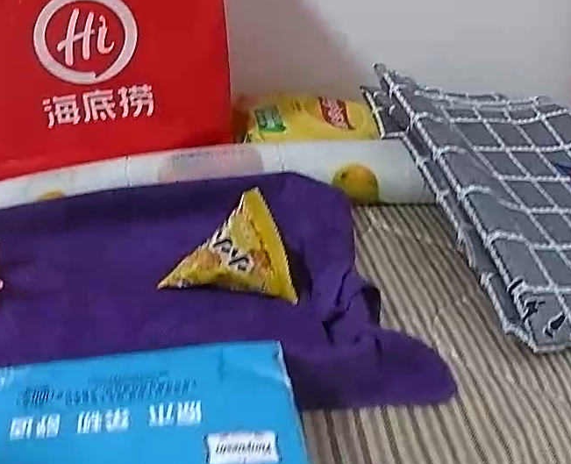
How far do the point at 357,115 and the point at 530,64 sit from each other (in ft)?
0.851

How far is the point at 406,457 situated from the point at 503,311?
143 mm

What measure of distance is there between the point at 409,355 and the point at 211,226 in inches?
7.62

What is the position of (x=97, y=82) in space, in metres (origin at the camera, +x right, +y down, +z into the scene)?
(-0.148, -0.133, 0.428)

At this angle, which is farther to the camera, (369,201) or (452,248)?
(369,201)

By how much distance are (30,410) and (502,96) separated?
1.793 ft

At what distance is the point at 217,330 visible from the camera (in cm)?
31.9

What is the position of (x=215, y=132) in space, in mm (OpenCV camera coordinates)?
(-58, -89, 467)

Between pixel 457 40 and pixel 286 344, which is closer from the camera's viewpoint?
pixel 286 344

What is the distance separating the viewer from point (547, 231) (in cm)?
39.4

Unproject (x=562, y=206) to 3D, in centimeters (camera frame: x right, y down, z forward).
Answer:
(23.9, -3.8, 42.7)

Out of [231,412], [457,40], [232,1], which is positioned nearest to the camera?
[231,412]

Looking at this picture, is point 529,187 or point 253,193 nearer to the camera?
point 253,193

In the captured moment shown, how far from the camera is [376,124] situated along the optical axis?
21.44 inches

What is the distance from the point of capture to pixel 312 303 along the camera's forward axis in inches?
13.00

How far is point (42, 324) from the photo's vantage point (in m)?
0.322

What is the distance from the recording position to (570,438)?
0.269 m

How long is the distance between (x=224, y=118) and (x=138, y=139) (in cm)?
7.6

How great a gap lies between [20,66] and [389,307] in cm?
35.0

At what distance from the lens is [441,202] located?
42.6 cm

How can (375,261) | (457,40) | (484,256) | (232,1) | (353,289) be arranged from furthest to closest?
(457,40)
(232,1)
(375,261)
(484,256)
(353,289)

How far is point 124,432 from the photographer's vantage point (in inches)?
7.35

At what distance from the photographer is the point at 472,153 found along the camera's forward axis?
1.427ft
